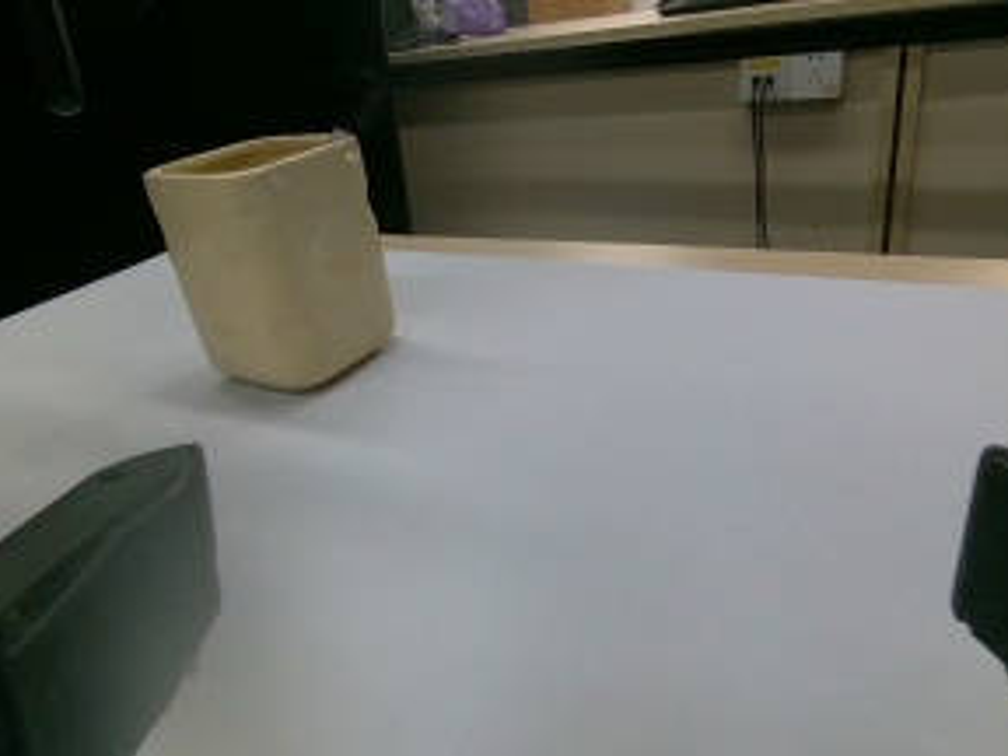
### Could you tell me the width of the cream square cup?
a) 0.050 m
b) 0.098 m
b

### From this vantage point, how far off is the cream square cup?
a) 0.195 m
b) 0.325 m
b

